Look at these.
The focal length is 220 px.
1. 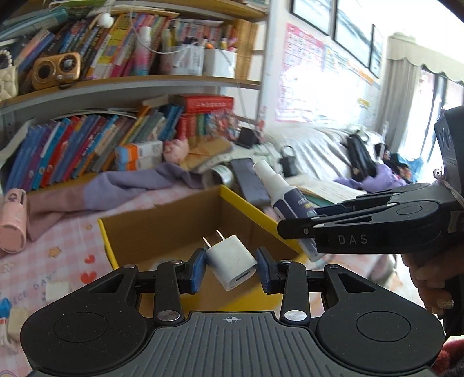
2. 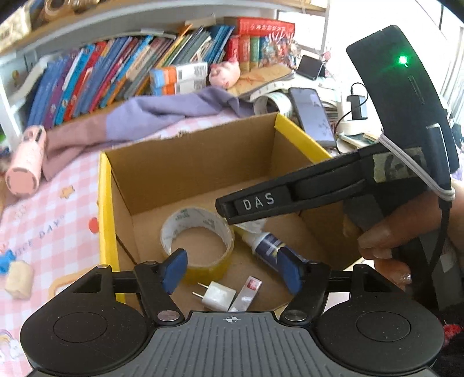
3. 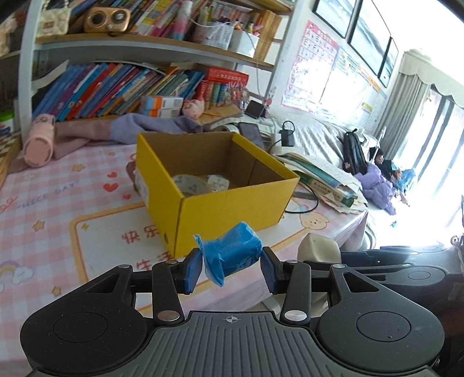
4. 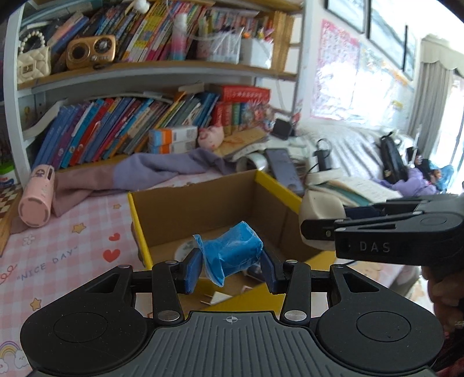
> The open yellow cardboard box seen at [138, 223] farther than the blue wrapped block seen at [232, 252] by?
0.12 m
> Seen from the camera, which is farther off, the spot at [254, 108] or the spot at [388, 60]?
the spot at [388, 60]
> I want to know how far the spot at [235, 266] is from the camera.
0.13 m
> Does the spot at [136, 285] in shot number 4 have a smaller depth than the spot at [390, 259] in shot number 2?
yes
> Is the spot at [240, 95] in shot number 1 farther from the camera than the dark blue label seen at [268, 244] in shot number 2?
yes
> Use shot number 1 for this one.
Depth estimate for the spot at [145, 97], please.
0.70 m
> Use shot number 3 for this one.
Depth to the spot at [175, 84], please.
0.72 m
